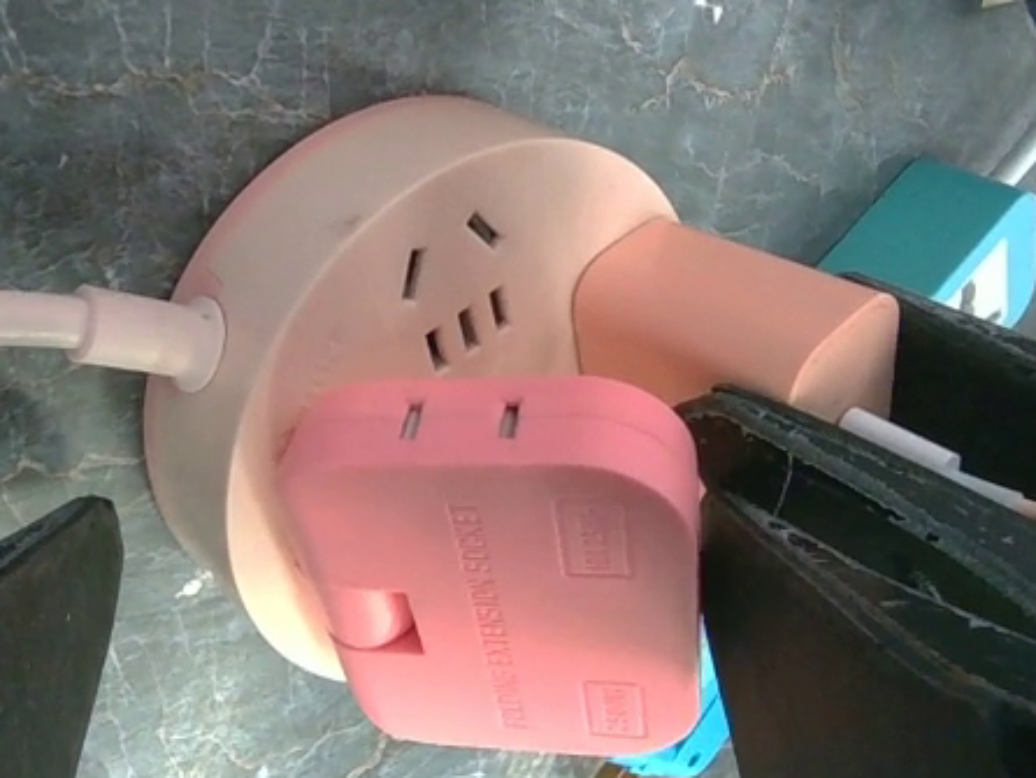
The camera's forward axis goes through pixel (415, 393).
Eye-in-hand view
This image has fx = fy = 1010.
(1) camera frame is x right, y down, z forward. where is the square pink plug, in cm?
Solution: (1.2, 2.0, 12.8)
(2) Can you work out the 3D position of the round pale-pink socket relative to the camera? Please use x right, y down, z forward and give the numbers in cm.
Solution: (-1.0, -2.2, 13.7)
